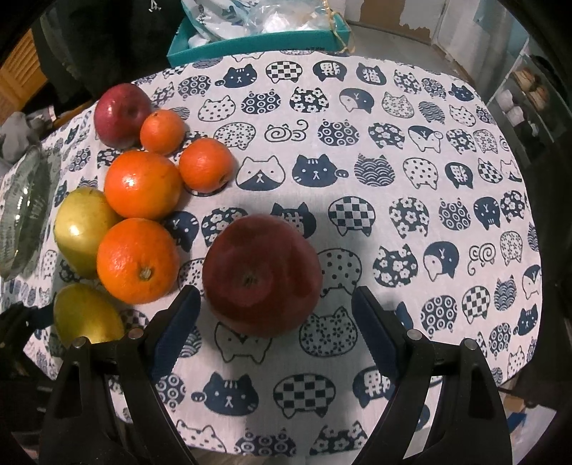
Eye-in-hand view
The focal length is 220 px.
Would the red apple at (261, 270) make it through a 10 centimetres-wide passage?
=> Yes.
